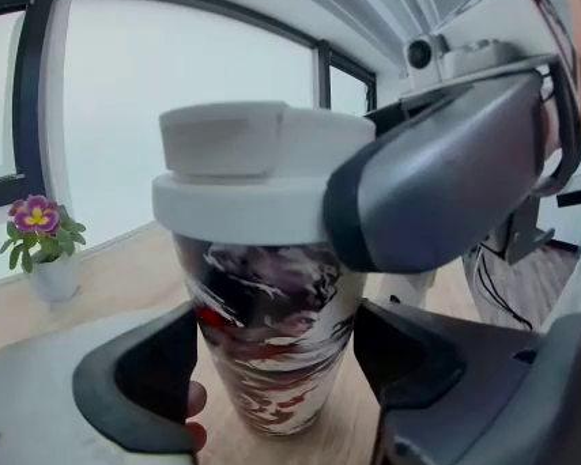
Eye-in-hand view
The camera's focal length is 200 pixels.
Prompt: The spot at (317, 257) or the spot at (114, 241): which one is nearer the camera?
Response: When the spot at (317, 257) and the spot at (114, 241) are compared by distance to the camera, the closer is the spot at (317, 257).

Prompt: Let me check the distance from the patterned travel cup located at (271, 301) to the spot at (184, 328).
Response: The actual distance between the patterned travel cup located at (271, 301) and the spot at (184, 328) is close to 5.4 cm.

Prompt: What distance separates the spot at (184, 328) from the camera?
Response: The spot at (184, 328) appears at a camera distance of 8.8 cm.

Prompt: Estimate the true distance between the spot at (324, 341) and the spot at (383, 307).
Response: Taking depth into account, the spot at (324, 341) and the spot at (383, 307) are 3.3 cm apart.

Prompt: Distance of the patterned travel cup located at (271, 301) from the lens?
Response: From the viewpoint of this photo, the patterned travel cup located at (271, 301) is 6.7 cm away.

Prompt: In this picture, how far from the camera is the spot at (336, 337)?
Response: The spot at (336, 337) sits 8.9 cm from the camera.

